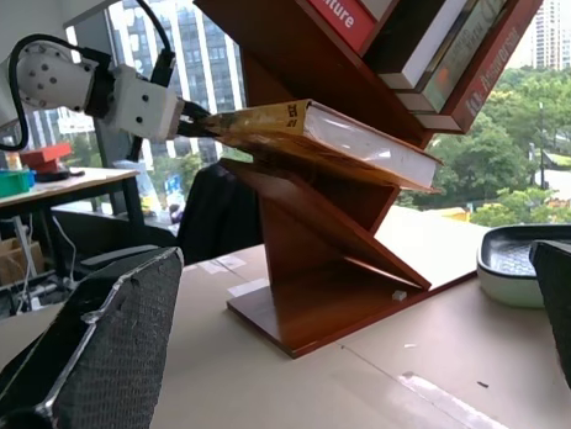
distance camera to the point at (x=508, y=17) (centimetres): 43.1
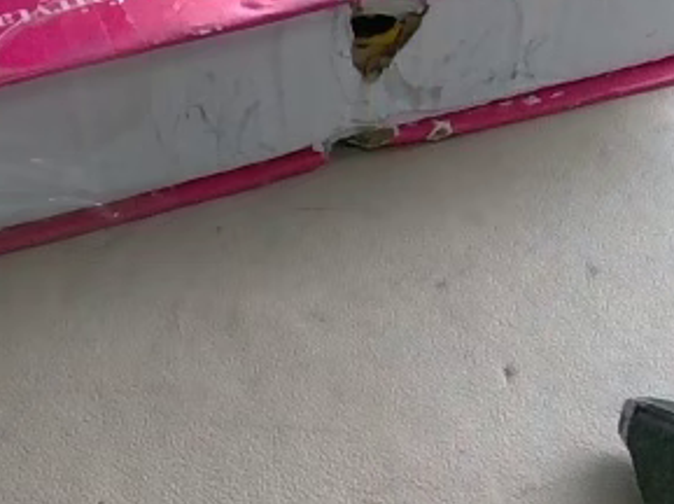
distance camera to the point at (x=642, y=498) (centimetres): 10.7
